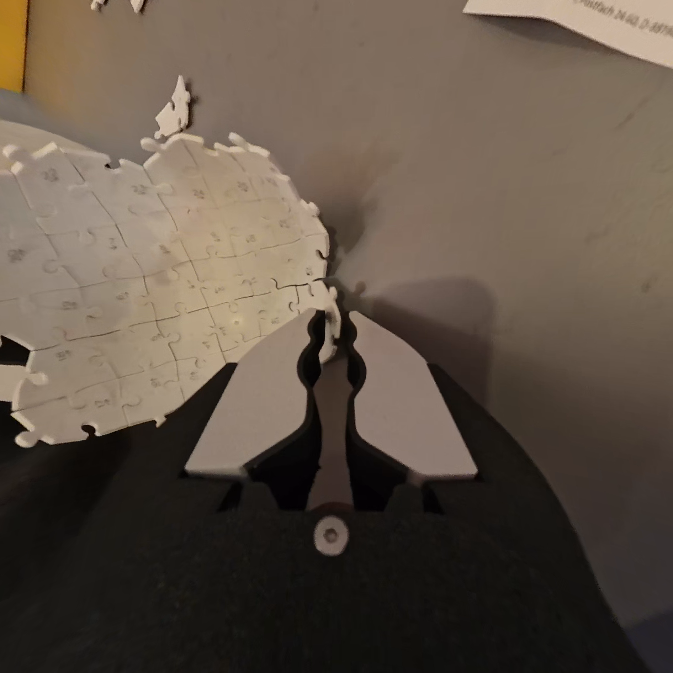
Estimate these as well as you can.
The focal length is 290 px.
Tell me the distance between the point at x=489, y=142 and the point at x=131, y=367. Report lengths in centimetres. 17.6
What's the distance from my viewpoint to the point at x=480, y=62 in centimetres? 9.9
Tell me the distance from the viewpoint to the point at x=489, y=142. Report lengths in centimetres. 10.1
